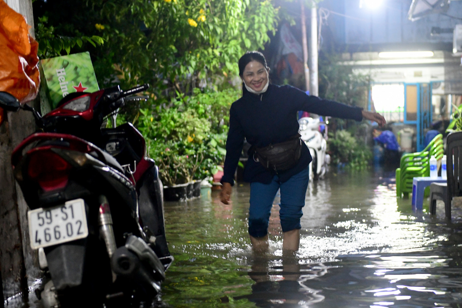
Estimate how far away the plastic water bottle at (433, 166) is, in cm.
868.0
